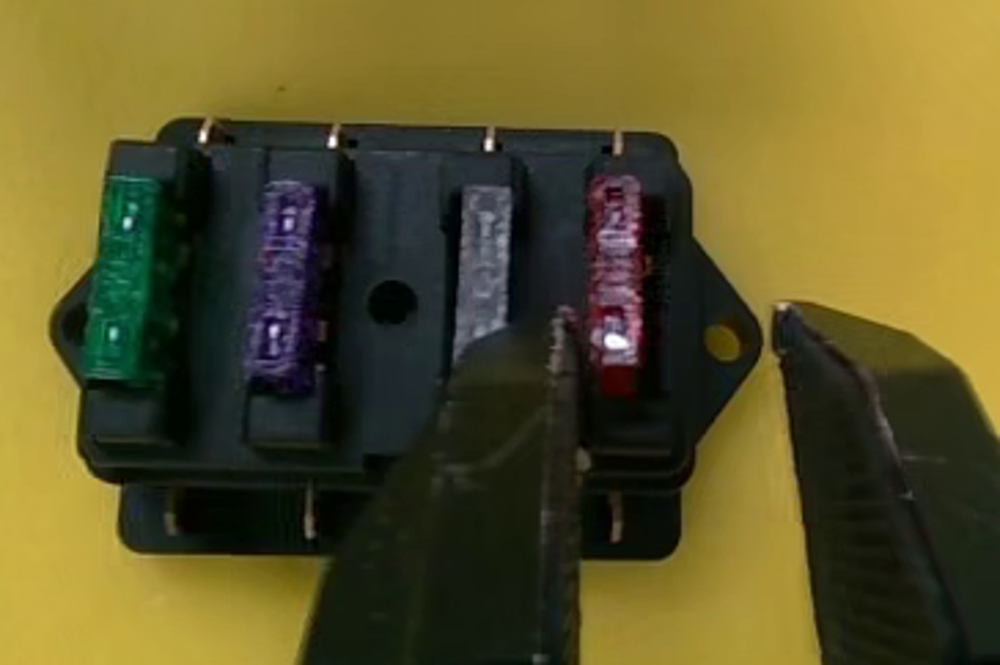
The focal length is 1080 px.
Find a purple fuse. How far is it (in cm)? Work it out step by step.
Location: (292, 218)
Opposite edges: (280, 391), (290, 182)
Size in the image = √((290 - 280)² + (391 - 182)²) = 209 px
True size ≈ 2.1 cm
Distance from the camera = focal length × true size / size in the image = 1080 × 2.1 / 209 = 10.9 cm
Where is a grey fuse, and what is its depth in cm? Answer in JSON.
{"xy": [487, 204], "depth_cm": 11.3}
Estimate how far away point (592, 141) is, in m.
0.12
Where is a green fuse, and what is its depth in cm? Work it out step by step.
Location: (138, 256)
Opposite edges: (122, 382), (145, 180)
Size in the image = √((145 - 122)² + (382 - 180)²) = 203 px
True size ≈ 2.1 cm
Distance from the camera = focal length × true size / size in the image = 1080 × 2.1 / 203 = 11.2 cm
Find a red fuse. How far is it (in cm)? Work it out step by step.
Location: (616, 196)
Opposite edges: (618, 177), (618, 397)
Size in the image = 397 - 177 = 220 px
True size ≈ 2.3 cm
Distance from the camera = focal length × true size / size in the image = 1080 × 2.3 / 220 = 11.3 cm
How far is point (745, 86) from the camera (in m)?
0.14
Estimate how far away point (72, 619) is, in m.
0.12
